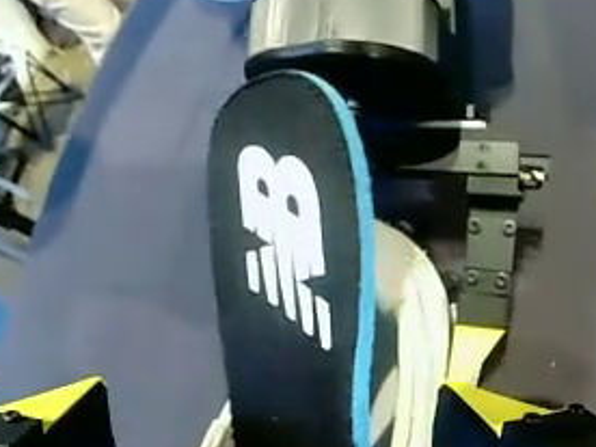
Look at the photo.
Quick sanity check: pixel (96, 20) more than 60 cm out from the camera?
yes

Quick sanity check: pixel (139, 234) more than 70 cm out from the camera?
no

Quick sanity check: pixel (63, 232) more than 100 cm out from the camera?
no

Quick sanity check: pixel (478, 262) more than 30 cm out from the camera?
no

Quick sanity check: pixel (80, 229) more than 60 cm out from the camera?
no

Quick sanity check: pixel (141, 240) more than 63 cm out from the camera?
no

